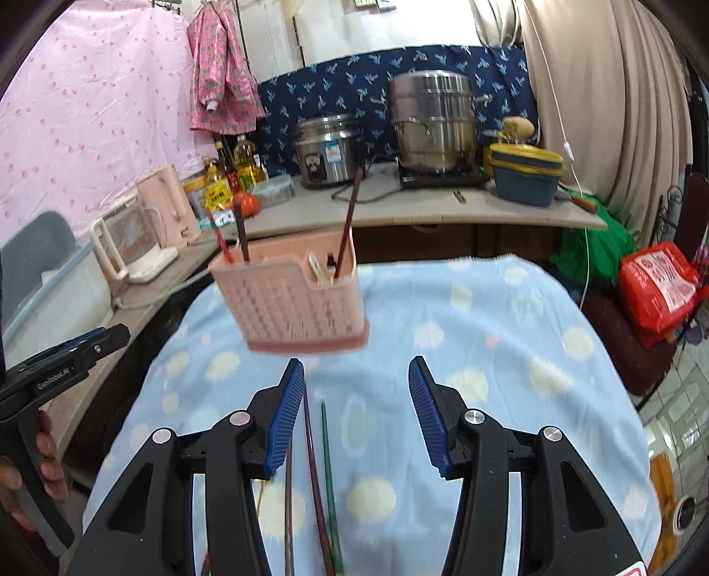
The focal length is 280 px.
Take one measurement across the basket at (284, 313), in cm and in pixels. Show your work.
Physical span ~ 15.9 cm
Edge pixels: (278, 237), (298, 352)
Apparent span = sqrt((298 - 278)**2 + (352 - 237)**2) = 117 px
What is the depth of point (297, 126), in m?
0.816
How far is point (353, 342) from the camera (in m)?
0.360
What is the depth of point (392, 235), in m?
0.767
